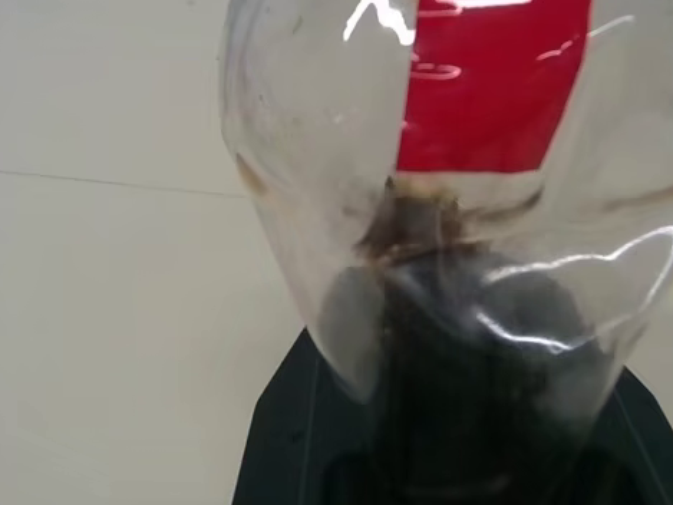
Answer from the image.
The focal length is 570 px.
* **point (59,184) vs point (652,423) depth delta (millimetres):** 161
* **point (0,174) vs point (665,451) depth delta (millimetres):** 170
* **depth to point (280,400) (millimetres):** 69
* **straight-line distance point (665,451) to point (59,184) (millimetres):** 224
